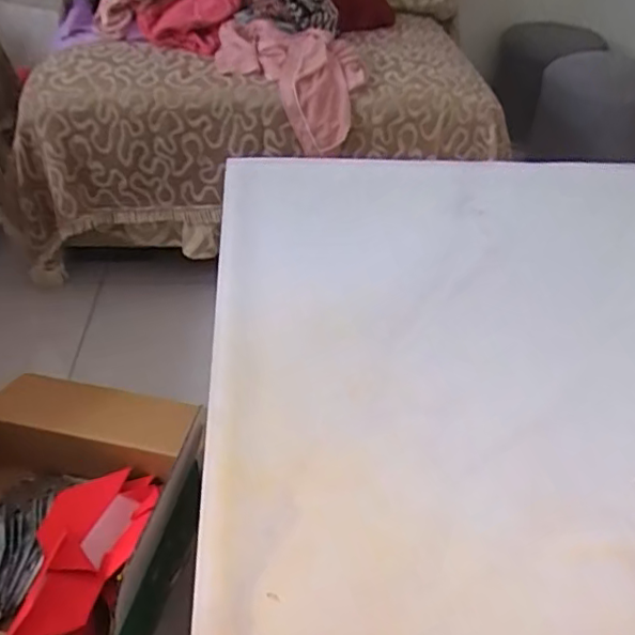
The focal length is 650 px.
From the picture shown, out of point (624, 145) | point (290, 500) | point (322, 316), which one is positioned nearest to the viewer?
point (290, 500)

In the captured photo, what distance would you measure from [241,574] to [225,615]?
2.4 centimetres

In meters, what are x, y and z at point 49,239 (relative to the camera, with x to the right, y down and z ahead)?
(-0.535, -0.155, 1.293)

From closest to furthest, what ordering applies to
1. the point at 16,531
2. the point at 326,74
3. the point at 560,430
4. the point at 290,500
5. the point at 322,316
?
the point at 290,500
the point at 560,430
the point at 322,316
the point at 16,531
the point at 326,74

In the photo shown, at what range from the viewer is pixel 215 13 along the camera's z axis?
118.6cm

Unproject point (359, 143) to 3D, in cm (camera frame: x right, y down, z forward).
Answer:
(7.5, -30.7, 114.2)

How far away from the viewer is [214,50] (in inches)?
46.83

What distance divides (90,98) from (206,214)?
29.0 centimetres

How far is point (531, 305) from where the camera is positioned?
587mm

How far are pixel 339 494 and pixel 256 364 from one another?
0.131 metres

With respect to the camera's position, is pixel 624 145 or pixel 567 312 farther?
pixel 624 145

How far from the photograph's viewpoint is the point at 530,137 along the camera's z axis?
1651mm

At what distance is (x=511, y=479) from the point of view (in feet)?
1.428

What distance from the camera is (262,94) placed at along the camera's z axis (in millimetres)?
1146

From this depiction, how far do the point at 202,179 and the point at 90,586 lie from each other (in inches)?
30.21

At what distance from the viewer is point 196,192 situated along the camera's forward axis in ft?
4.181

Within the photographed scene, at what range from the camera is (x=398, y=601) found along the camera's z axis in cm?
36.0

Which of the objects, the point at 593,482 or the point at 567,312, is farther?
the point at 567,312

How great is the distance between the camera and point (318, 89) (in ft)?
3.590

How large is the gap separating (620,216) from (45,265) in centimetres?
110.7

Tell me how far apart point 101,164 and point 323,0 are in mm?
532

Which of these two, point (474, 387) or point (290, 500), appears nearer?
point (290, 500)

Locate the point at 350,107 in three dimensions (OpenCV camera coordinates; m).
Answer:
(0.056, -0.362, 1.114)
